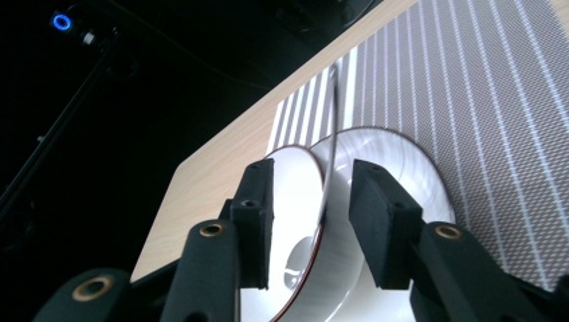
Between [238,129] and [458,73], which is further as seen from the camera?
[238,129]

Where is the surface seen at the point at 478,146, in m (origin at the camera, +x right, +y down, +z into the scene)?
(0.116, -0.008, 0.173)

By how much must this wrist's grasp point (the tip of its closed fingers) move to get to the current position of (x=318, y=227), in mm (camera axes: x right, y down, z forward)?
(7, 24, 23)

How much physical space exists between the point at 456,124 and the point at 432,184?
2.36 inches

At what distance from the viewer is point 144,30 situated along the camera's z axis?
136.3 centimetres

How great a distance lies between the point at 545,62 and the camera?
165 mm

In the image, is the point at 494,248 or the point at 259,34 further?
the point at 259,34

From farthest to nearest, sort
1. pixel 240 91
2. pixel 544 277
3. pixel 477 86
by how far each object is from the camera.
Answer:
pixel 240 91
pixel 477 86
pixel 544 277

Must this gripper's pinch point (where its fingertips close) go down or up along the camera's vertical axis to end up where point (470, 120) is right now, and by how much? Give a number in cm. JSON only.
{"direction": "up", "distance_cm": 3.3}

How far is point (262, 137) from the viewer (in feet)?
1.438

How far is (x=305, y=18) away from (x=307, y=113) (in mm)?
1513

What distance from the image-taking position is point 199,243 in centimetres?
6.4

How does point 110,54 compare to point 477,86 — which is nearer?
point 477,86

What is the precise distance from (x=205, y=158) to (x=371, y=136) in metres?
0.482

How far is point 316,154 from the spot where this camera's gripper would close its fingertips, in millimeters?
58

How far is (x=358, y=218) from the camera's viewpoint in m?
0.095

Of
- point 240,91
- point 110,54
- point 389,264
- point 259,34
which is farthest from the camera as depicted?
point 240,91

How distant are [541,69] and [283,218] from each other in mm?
184

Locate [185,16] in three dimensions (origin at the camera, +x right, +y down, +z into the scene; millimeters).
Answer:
(-474, -696, 1401)

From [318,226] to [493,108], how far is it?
0.135 meters

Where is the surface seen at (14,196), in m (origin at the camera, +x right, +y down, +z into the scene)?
(-0.934, 0.124, 1.003)

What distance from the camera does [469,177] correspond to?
6.67 inches

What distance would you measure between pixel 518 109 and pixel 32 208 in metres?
1.374

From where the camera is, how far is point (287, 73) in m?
1.687

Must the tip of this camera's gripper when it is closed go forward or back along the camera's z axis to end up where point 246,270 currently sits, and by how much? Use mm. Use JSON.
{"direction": "back", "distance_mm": 34}

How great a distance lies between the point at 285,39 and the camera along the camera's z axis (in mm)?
1556

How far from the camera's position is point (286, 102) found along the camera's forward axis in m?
0.425
